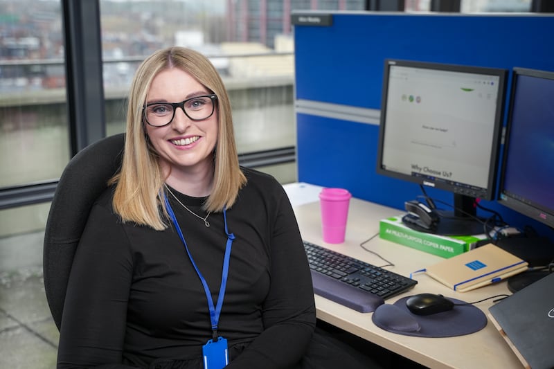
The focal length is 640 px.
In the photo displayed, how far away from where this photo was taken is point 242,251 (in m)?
1.40

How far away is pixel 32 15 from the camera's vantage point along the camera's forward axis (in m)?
2.21

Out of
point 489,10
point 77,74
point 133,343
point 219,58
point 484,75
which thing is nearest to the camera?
point 133,343

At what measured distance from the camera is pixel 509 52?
1.82 metres

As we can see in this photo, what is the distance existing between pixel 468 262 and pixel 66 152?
4.99 ft

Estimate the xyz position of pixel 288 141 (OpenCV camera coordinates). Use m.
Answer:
(0.06, -0.21, 3.10)

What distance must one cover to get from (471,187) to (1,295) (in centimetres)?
173

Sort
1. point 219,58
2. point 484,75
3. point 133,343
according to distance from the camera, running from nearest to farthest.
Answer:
point 133,343 → point 484,75 → point 219,58

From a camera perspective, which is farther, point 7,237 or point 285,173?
point 285,173

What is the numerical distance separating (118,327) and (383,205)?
4.01ft

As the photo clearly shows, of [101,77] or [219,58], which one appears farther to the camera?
[219,58]

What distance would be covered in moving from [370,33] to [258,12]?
0.86 metres

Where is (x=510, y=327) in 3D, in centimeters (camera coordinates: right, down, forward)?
(45, 27, 123)

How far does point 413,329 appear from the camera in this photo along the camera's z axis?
1.31 m

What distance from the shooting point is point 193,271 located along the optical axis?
1.33 meters

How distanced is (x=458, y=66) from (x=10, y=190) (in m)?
1.57

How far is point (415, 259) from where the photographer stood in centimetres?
172

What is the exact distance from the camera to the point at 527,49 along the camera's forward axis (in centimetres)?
177

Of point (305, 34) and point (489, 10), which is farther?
point (489, 10)

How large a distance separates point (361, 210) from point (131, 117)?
1020mm

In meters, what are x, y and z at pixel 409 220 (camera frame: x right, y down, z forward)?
(0.38, 0.10, 1.84)

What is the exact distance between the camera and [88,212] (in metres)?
1.31

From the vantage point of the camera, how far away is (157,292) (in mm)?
1297
